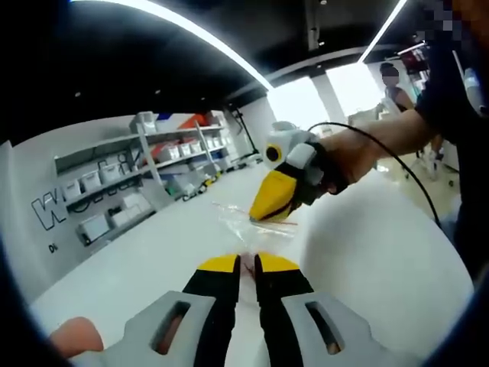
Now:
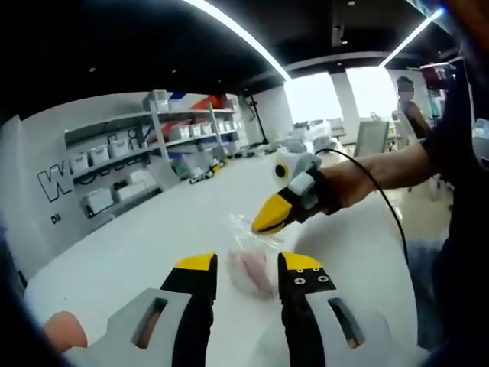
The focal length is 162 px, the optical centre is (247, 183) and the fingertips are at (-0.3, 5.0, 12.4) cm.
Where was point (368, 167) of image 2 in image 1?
[369, 131]
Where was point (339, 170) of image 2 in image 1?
[339, 140]
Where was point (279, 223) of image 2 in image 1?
[285, 205]
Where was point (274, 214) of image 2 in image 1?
[276, 194]
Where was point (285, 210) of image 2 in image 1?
[289, 187]
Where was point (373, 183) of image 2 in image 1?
[379, 147]
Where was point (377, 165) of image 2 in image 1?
[378, 130]
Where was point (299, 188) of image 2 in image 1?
[300, 160]
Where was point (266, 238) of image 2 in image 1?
[273, 226]
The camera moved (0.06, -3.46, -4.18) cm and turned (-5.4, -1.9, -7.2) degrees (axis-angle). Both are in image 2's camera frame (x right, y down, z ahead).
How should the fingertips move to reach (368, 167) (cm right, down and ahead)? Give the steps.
In image 1: (369, 131)
Lens distortion: too large to triangulate
Depth ≈ 18.3 cm
Right of the camera ≈ 17.2 cm
Down from the camera ≈ -2.4 cm
From the fingertips = (right, down, depth) - fingertips = (17.2, -2.4, 18.3) - (-0.3, 5.0, 12.4) = (17.5, -7.4, 5.9) cm
Would closing now pinch that exact spot? no
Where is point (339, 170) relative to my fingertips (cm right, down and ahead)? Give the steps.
In image 1: (339, 140)
Lens distortion: too large to triangulate
Depth ≈ 20.1 cm
Right of the camera ≈ 12.9 cm
Down from the camera ≈ -1.9 cm
From the fingertips = (right, down, depth) - fingertips = (12.9, -1.9, 20.1) - (-0.3, 5.0, 12.4) = (13.2, -6.9, 7.7) cm
Would closing now pinch that exact spot? no
